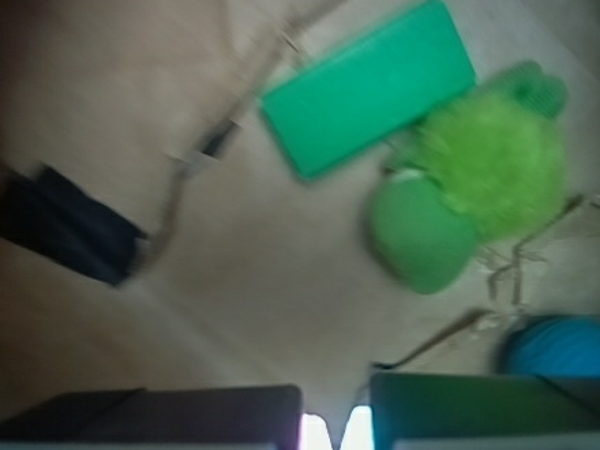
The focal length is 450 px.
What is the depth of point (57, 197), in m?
0.154
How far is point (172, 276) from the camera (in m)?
0.161
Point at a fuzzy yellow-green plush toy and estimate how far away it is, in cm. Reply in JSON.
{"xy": [494, 164], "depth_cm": 11.7}
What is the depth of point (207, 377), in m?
0.169
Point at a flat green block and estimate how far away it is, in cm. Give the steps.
Pixel: (367, 86)
Edges: (277, 141), (460, 36)
Span in pixels = √((460 - 277)² + (141 - 36)²) = 211 px
Physical span ≈ 6.2 cm
Distance = focal length · physical span / span in pixels = 450 · 6.2 / 211 = 13.2 cm
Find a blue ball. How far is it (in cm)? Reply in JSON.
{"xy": [572, 349], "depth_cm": 14.4}
